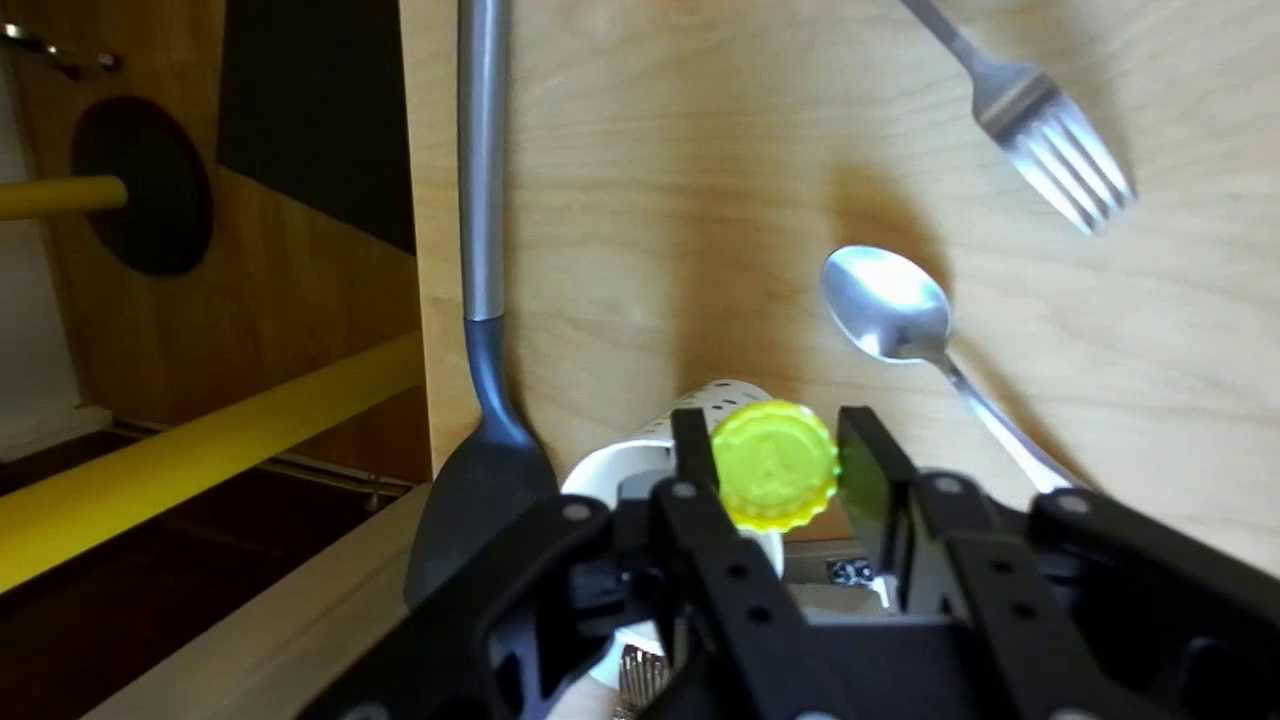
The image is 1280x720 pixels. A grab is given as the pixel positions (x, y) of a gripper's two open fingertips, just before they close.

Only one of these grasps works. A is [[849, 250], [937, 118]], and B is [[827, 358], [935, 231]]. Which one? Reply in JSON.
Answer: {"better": "B", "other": "finger_hits_object"}

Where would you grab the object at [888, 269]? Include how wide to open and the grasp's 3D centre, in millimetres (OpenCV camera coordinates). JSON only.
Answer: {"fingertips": [[863, 369], [947, 252]], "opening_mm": 62, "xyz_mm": [112, -23, 319]}

